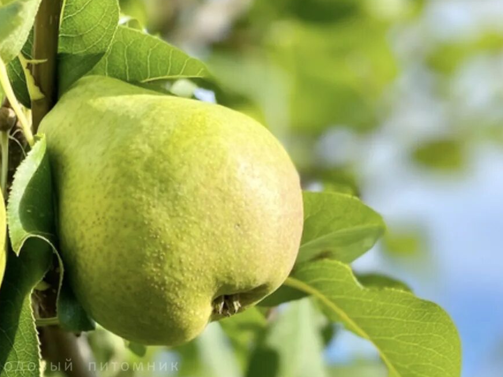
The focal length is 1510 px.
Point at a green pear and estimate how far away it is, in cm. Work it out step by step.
Position in the image: (168, 208)
Opposite edges: (64, 97), (255, 302)
Span in pixels = √((255 - 64)² + (302 - 97)²) = 280 px
Actual span ≈ 7.6 cm
Depth = focal length · actual span / span in pixels = 1510 · 7.6 / 280 = 41.0 cm
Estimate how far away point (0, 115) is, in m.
0.451
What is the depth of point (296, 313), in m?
0.635
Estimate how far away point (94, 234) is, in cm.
41.1
